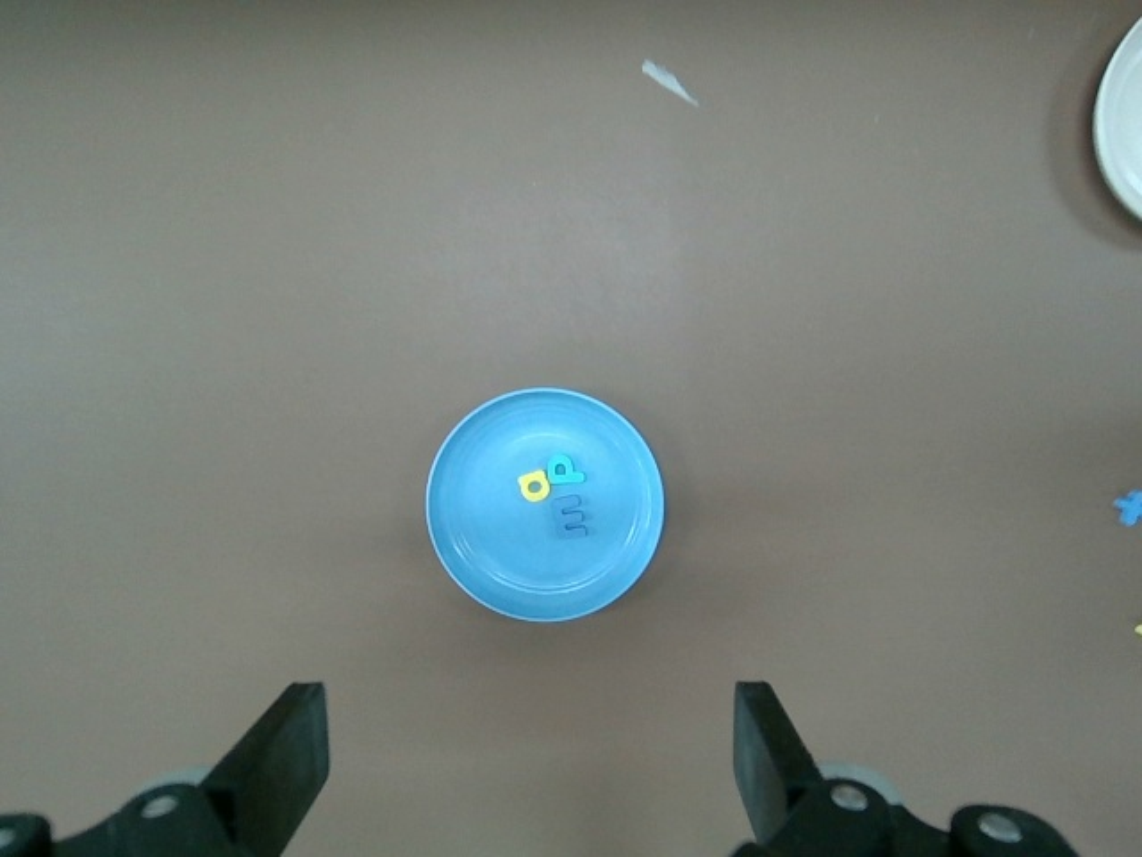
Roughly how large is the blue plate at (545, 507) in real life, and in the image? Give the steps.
Actual size: about 19.5 cm
Edge pixels: (427, 504), (662, 504)
Apparent size = 662 - 427 = 235 px
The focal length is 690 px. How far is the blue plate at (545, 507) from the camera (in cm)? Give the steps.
Distance from the camera = focal length * actual size / apparent size = 690 * 19.5 / 235 = 57.3 cm
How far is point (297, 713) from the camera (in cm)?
13.4
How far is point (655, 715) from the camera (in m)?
0.616
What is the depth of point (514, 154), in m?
0.566
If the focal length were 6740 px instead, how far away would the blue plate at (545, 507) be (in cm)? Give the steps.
Distance from the camera = focal length * actual size / apparent size = 6740 * 19.5 / 235 = 559.3 cm
